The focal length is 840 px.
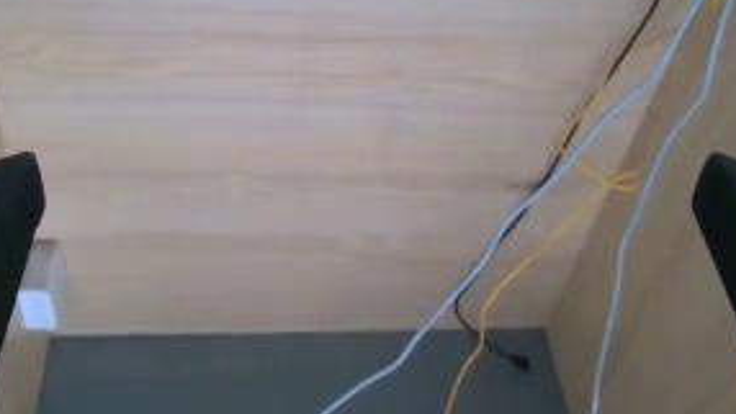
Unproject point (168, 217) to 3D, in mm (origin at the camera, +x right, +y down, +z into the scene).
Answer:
(-240, 16, 1041)

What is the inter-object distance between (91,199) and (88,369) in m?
0.28

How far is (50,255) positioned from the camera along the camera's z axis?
1028mm

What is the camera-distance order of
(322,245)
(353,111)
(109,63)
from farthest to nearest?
(322,245), (353,111), (109,63)

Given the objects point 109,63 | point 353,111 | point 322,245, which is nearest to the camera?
point 109,63

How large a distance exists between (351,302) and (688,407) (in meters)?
0.45

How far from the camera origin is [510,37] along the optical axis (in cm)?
93.4

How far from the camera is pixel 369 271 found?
3.841 feet

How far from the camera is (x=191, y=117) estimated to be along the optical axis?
94.6cm

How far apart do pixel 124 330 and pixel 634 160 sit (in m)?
0.70

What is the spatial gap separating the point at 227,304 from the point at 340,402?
0.20 metres

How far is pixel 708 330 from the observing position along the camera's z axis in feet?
3.03

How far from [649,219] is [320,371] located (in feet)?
1.55

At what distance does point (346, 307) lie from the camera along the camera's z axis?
121.5 centimetres

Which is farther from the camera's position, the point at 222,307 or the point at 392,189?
the point at 222,307

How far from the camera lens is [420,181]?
1.07 metres

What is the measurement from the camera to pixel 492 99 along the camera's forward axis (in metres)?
0.99

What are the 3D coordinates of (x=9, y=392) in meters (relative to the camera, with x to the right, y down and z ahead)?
(-0.406, 0.212, 0.966)

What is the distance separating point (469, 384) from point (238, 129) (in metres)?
0.50

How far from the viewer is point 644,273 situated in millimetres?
1037

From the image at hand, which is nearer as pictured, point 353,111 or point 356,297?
point 353,111

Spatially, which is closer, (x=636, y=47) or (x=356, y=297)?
(x=636, y=47)

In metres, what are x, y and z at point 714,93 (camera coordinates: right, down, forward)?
(0.349, -0.113, 0.918)
